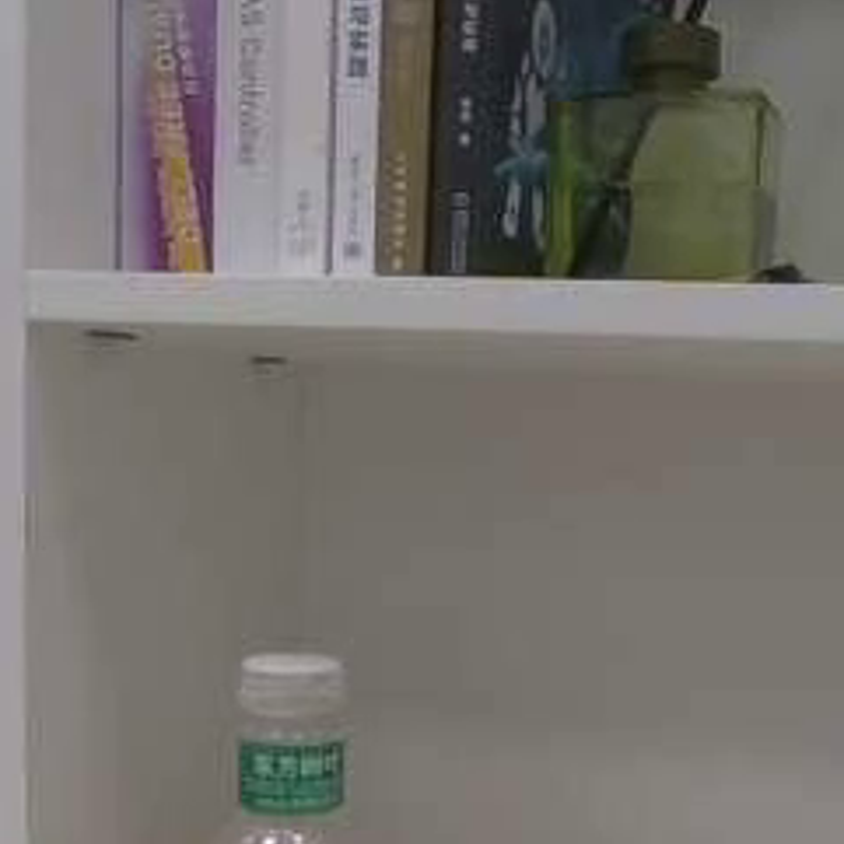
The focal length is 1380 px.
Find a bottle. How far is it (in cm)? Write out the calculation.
Pixel: (667, 166)
Endpoints: (550, 146), (774, 151)
Size in pixels = √((774 − 550)² + (151 − 146)²) = 224 px
Physical size ≈ 9.2 cm
Depth = focal length × physical size / size in pixels = 1380 × 9.2 / 224 = 56.7 cm
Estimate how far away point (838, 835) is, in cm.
69.9
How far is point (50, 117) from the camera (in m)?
0.514
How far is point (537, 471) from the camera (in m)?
0.715
